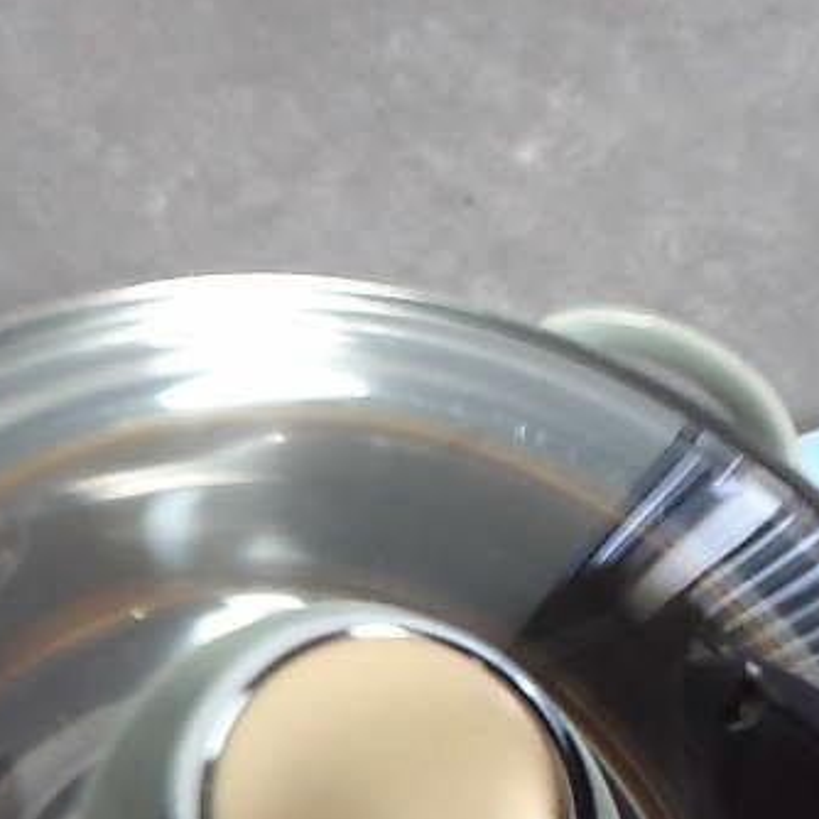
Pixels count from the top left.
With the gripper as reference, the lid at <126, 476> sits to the left.
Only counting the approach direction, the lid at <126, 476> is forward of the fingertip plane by 84 mm.
